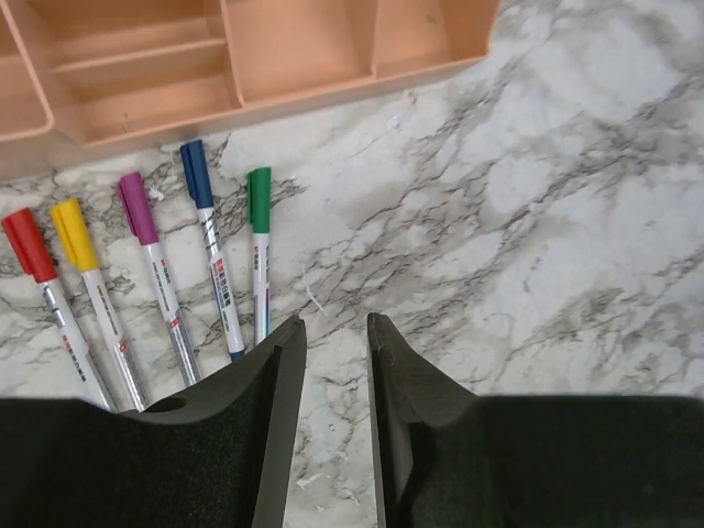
Input: does the gripper need to shift left to line up with the magenta cap at x=135, y=202
Output: yes
Input: I need the distance from the fingertips to the pen cap at x=25, y=237. In metres, please.
Output: 0.192m
Input: find the forward offset of the magenta cap at x=135, y=202 from the fingertips along the tool axis
In metres, please.
Output: 0.107m
Input: Exercise: find the lateral displacement from the fingertips to the blue cap at x=191, y=151. In metres, please.
Output: left by 0.088m
Input: What advance is still needed to bring the fingertips level with the blue cap at x=191, y=151, in metres?
Output: 0.135m
